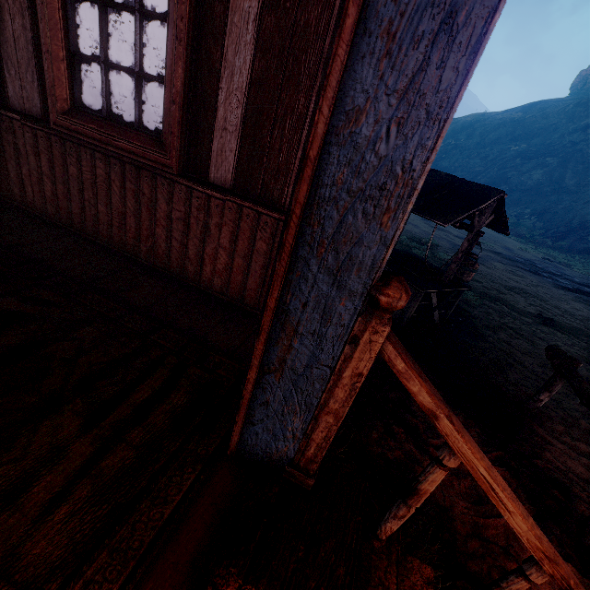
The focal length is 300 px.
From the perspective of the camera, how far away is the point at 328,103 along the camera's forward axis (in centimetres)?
70

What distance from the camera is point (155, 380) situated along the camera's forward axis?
1603 mm

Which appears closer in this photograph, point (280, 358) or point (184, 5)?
point (280, 358)

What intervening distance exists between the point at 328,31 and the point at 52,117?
7.24 ft

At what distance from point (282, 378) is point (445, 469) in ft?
2.18

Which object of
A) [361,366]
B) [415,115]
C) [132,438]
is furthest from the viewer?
[132,438]

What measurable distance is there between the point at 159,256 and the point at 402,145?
233 cm

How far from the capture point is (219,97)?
190 cm

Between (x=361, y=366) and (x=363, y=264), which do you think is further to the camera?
(x=361, y=366)

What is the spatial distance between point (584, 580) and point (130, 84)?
3120 cm

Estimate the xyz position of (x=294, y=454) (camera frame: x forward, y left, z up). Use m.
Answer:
(1.25, 0.00, -0.68)

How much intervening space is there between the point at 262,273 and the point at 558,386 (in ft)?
12.7

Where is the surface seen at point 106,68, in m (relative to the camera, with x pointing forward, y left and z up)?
(2.12, 1.35, 1.62)

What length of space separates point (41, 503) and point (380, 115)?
1629 millimetres

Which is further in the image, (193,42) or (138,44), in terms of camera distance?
(138,44)

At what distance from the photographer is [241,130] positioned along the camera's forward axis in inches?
76.2

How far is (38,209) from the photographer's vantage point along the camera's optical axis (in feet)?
9.30

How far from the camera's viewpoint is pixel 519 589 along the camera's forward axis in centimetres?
114

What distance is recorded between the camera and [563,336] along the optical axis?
6.44 meters

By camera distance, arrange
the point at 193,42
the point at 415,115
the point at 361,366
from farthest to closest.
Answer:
the point at 193,42 → the point at 361,366 → the point at 415,115

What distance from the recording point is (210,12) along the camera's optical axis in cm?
173

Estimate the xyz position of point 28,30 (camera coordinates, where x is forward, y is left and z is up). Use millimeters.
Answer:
(2182, 1974, 1953)

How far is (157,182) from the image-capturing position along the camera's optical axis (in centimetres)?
226
